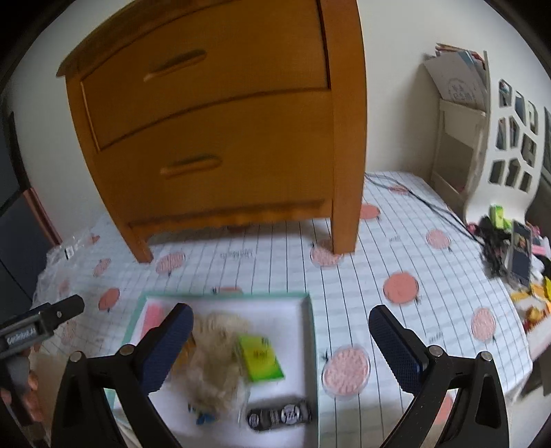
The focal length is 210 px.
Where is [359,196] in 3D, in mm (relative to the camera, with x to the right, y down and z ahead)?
(126, -70, 307)

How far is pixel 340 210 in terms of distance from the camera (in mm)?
322

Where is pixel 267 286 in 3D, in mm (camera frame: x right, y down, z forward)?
(-18, 71, 335)

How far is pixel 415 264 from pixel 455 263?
4.00 inches

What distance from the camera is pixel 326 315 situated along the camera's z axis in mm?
285

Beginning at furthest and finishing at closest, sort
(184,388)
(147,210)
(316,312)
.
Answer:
(147,210), (316,312), (184,388)

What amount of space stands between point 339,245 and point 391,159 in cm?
46.0

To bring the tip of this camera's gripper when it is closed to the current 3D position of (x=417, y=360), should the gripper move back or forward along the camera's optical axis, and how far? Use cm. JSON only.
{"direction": "back", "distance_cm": 7.1}

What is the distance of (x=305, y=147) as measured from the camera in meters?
0.257

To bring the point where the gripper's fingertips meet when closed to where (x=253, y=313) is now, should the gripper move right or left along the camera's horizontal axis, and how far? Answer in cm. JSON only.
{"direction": "left", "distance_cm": 3.8}

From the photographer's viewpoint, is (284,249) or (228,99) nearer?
(228,99)

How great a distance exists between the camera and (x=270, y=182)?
29.2cm

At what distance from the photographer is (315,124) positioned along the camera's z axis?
23.7cm

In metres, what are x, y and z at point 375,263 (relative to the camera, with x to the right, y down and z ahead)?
(0.170, 0.038, 0.343)

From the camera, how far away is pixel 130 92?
0.203 metres

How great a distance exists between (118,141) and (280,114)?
26.9cm

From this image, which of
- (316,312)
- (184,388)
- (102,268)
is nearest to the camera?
(184,388)

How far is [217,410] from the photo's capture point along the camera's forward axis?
0.190m

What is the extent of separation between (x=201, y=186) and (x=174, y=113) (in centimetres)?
12.2

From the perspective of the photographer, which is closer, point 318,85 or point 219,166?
point 318,85

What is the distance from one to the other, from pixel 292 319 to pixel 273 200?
176mm

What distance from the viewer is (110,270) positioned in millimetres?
405

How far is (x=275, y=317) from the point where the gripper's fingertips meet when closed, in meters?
0.175

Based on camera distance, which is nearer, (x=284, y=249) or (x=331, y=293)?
(x=331, y=293)

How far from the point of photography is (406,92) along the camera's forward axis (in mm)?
439

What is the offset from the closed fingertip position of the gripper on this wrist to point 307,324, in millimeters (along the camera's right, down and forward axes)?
(39, 77, 146)

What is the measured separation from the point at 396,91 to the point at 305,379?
0.738m
